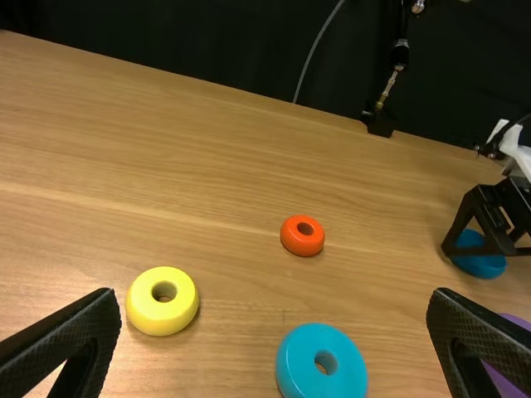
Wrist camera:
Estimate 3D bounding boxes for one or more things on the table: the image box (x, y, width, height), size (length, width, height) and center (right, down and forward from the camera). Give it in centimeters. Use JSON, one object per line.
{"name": "orange toy ring", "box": [280, 215, 44, 41], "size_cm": [3.9, 3.6, 2.0], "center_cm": [3.2, 3.8, 31.1]}

